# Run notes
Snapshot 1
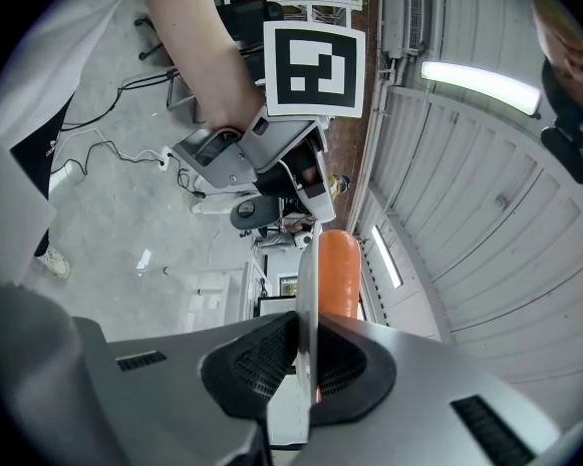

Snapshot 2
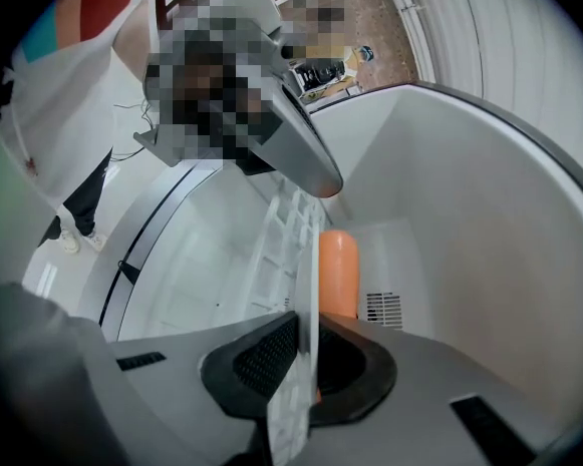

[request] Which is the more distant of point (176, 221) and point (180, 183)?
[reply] point (180, 183)
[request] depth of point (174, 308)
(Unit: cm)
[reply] 26
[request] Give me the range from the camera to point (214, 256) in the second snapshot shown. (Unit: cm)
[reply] 35
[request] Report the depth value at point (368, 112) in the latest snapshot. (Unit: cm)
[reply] 13
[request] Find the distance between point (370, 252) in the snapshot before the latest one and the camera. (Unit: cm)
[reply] 398
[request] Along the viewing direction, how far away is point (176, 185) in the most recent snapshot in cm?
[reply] 35
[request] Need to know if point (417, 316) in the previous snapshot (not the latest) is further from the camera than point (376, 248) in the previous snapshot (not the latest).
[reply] No
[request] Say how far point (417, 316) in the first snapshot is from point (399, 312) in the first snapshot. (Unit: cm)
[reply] 57
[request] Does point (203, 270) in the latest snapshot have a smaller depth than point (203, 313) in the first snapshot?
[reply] Yes
